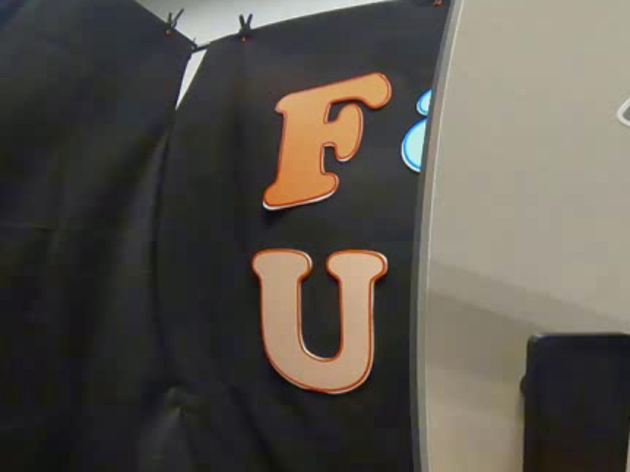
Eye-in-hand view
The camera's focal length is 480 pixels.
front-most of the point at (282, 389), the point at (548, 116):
The point at (548, 116).
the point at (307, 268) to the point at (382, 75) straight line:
46 cm.
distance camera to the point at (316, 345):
85 cm.
